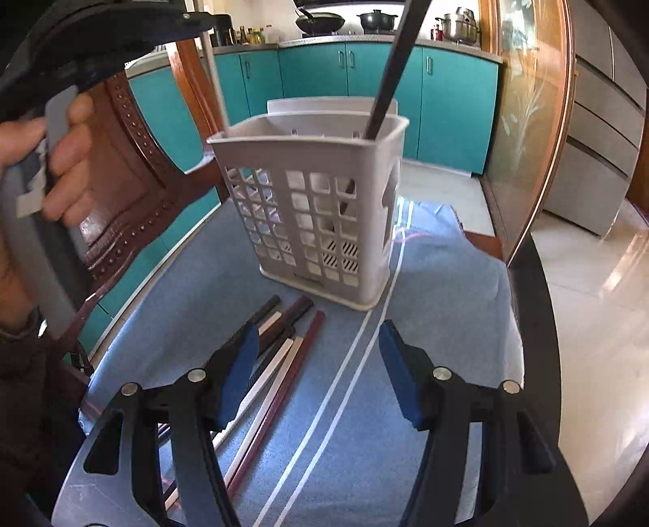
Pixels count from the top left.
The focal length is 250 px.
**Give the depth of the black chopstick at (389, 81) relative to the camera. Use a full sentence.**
The camera is separated from the black chopstick at (389, 81) by 80 mm.

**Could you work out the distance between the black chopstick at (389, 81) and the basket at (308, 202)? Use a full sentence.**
Between the black chopstick at (389, 81) and the basket at (308, 202), the distance is 94 mm.

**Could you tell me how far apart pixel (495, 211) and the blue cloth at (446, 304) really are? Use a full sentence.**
Between pixel (495, 211) and the blue cloth at (446, 304), the distance is 1051 mm.

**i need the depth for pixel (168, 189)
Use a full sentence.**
The z-distance from the camera to pixel (168, 189) is 247 mm.

